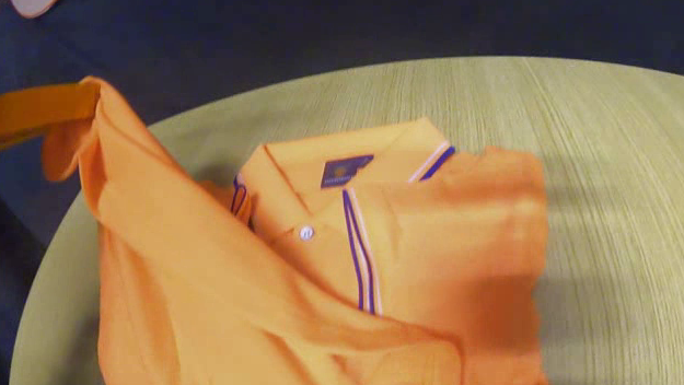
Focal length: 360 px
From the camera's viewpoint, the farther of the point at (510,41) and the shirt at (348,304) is the point at (510,41).
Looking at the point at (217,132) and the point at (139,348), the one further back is the point at (217,132).
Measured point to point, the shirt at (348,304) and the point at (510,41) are 356 millimetres apart.
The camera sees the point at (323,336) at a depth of 161 millimetres.
